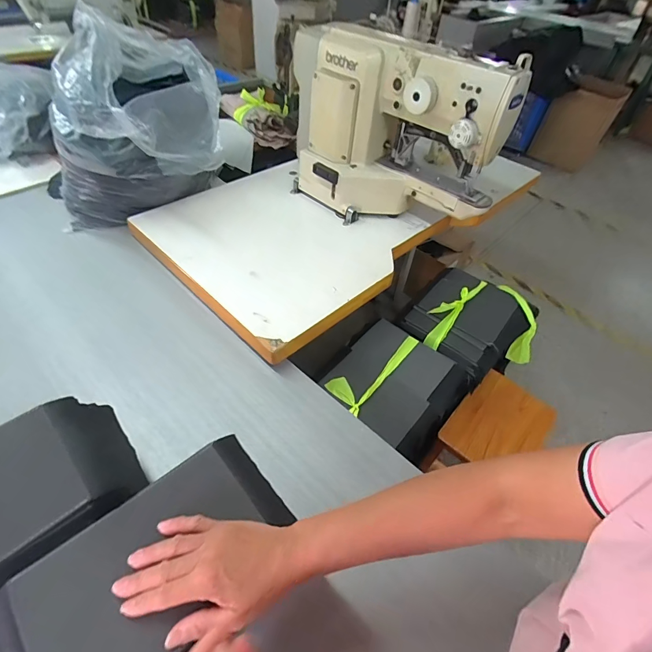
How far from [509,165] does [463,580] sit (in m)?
1.206

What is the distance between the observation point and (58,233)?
0.955m

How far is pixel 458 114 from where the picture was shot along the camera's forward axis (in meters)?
0.769

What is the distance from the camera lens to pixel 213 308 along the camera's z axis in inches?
31.75

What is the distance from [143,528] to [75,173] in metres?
0.856

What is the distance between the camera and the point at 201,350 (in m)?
0.745

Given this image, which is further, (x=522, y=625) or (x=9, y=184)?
(x=9, y=184)

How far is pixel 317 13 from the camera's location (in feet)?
4.462

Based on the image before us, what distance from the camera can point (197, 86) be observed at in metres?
0.893

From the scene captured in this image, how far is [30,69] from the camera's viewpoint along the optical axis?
3.714 feet

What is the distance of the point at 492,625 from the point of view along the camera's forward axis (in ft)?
1.715

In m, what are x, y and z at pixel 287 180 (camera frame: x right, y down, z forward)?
(-0.116, -0.440, 1.138)

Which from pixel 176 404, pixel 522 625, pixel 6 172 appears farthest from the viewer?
pixel 6 172

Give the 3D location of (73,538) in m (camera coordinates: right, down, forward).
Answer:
(-0.257, 0.216, 0.385)

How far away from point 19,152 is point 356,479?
1.365 meters

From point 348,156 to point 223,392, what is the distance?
2.120 feet

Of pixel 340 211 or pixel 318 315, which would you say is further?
pixel 340 211

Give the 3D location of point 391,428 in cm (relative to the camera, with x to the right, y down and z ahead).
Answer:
(13.9, 21.7, 79.8)

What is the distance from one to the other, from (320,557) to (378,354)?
0.599m

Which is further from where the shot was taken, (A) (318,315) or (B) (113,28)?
(B) (113,28)

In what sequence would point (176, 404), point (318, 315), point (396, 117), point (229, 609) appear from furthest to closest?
point (396, 117), point (318, 315), point (176, 404), point (229, 609)

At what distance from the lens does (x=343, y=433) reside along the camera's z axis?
2.163 feet

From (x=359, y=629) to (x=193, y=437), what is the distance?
14.56 inches
